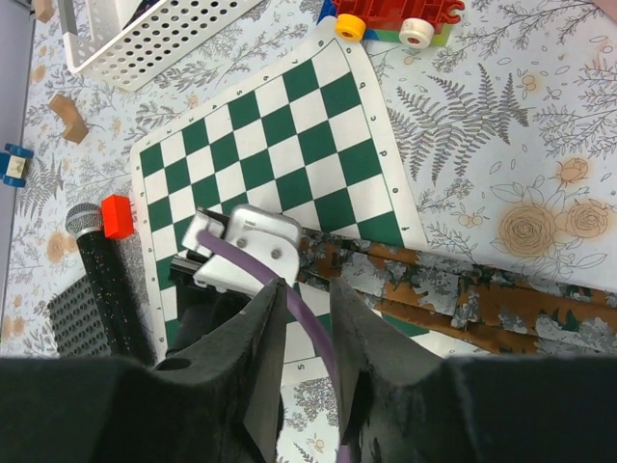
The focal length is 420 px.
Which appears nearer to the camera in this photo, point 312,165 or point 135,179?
point 312,165

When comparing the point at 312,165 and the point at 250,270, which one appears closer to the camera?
the point at 250,270

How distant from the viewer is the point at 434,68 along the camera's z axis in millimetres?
379

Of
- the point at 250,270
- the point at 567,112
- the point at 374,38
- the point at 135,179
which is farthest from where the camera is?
the point at 135,179

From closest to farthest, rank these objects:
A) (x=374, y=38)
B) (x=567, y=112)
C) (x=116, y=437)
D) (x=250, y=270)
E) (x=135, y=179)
(x=116, y=437)
(x=250, y=270)
(x=567, y=112)
(x=374, y=38)
(x=135, y=179)

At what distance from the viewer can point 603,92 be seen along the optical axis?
0.316 meters

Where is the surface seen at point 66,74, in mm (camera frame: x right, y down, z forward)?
(-378, -244, 648)

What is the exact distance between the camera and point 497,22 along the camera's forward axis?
1.175 ft

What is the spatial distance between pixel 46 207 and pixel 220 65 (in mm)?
359

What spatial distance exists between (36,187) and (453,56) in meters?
0.628

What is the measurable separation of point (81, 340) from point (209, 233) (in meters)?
0.405

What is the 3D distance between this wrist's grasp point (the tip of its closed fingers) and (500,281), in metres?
0.230

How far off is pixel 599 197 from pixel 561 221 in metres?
0.030

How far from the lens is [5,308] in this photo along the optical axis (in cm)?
64.9

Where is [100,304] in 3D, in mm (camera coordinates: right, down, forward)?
(-246, 86, 490)

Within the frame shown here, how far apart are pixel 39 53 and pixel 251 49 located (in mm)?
445

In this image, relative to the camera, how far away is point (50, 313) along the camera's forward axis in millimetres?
569

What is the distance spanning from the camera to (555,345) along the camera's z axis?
0.302 m

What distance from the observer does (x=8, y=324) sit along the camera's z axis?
2.103ft

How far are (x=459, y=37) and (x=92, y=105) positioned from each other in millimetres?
509

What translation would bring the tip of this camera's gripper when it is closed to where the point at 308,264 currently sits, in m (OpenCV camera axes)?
(0.000, 0.012, 0.247)

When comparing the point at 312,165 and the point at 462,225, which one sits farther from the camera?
the point at 312,165

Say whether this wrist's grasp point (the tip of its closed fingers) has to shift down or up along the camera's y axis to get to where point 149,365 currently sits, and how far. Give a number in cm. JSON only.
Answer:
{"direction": "down", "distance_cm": 13.4}

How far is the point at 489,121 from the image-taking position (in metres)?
0.352

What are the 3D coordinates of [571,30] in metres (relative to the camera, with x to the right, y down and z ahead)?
(0.210, -0.161, 0.331)

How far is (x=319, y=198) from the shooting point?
1.366 feet

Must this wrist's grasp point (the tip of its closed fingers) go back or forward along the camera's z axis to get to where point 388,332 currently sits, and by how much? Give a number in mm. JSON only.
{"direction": "back", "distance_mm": 55}
